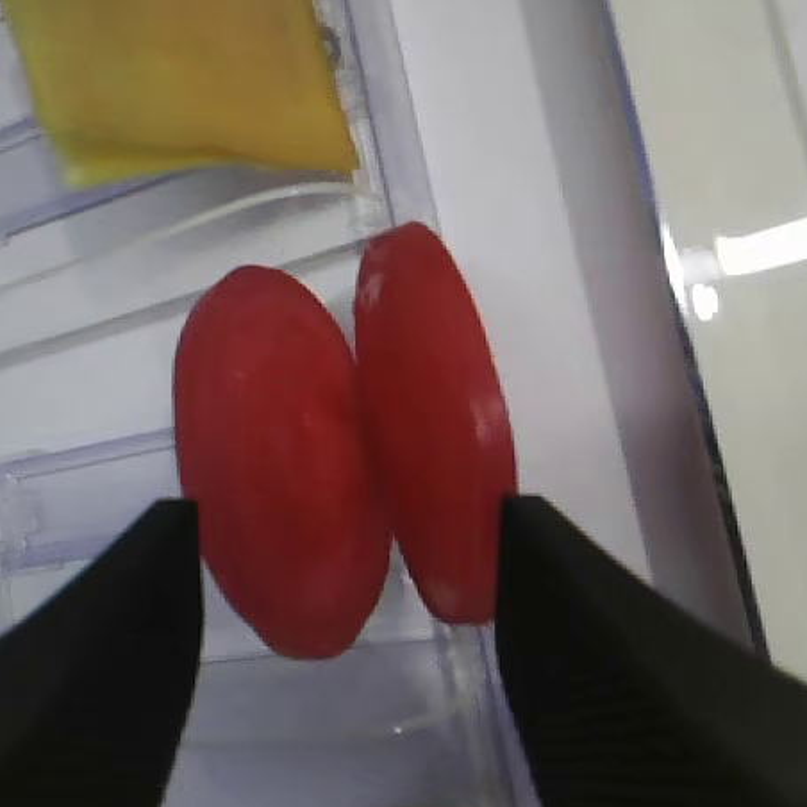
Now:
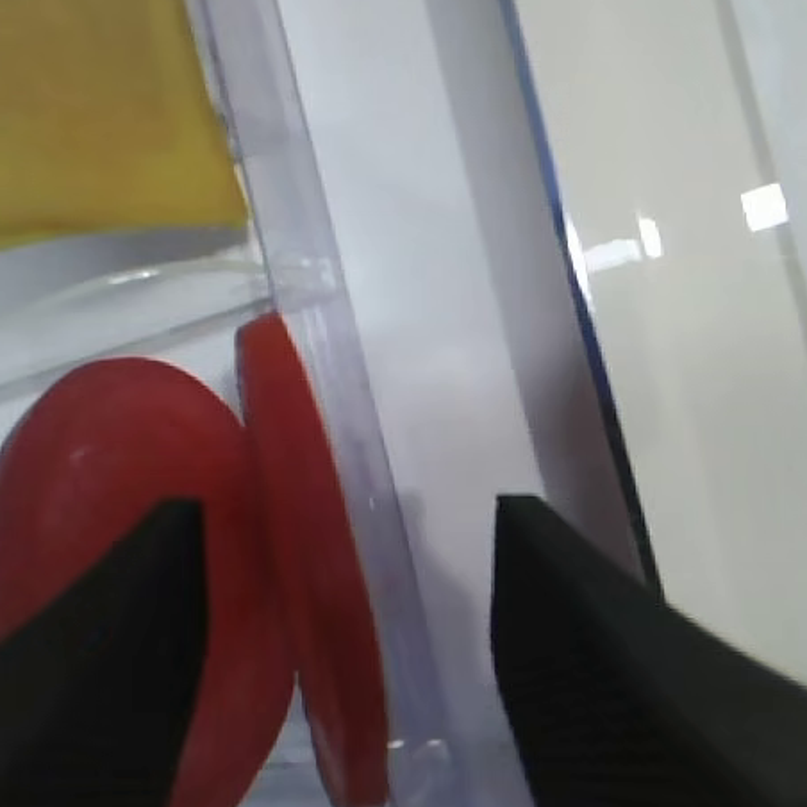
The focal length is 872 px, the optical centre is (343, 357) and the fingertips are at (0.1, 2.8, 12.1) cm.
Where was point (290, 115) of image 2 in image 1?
[396, 82]
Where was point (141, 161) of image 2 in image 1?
[280, 105]
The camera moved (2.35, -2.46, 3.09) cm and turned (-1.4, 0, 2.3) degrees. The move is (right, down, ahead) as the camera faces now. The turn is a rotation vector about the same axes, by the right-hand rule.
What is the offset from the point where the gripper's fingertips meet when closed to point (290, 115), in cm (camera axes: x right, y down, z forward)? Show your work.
In image 1: (396, 82)
Lens distortion: small
Without the rotation = (396, 82) rotated by (1.4, 0, -2.3) degrees = (385, 56)
Shift in x = 385 − 290 = 95 px
Pixels from centre = 385 − 343 = 42 px
Depth = (focal length × move right − pixels from centre × move ahead) / shift = (872 × 2.35 − 42 × 3.09) / 95 = (2049.2 − 129.78) / 95 = 1919.42 / 95 = 20.2 cm
Right of the camera = (x − centre x) × depth / focal length = (290 − 343) × 20.2 / 872 = -1.2 cm
Down from the camera = (y − centre y) × depth / focal length = (115 − 357) × 20.2 / 872 = -5.6 cm
From the fingertips = (right, down, depth) − fingertips = (-1.2, -5.6, 20.2) − (0.1, 2.8, 12.1) = (-1.3, -8.4, 8.1) cm
Would the fingertips close on that exact spot? no
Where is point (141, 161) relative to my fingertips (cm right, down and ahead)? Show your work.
In image 1: (280, 105)
Lens distortion: small
Without the rotation = (280, 105) rotated by (1.4, 0, -2.3) degrees = (269, 85)
Shift in x = 269 − 141 = 128 px
Pixels from centre = 269 − 343 = -74 px
Depth = (focal length × move right − pixels from centre × move ahead) / shift = (872 × 2.35 − (-74) × 3.09) / 128 = (2049.2 − (-228.66)) / 128 = 2277.86 / 128 = 17.8 cm
Right of the camera = (x − centre x) × depth / focal length = (141 − 343) × 17.8 / 872 = -4.1 cm
Down from the camera = (y − centre y) × depth / focal length = (161 − 357) × 17.8 / 872 = -4.0 cm
From the fingertips = (right, down, depth) − fingertips = (-4.1, -4.0, 17.8) − (0.1, 2.8, 12.1) = (-4.2, -6.8, 5.7) cm
Would the fingertips close on that exact spot? no
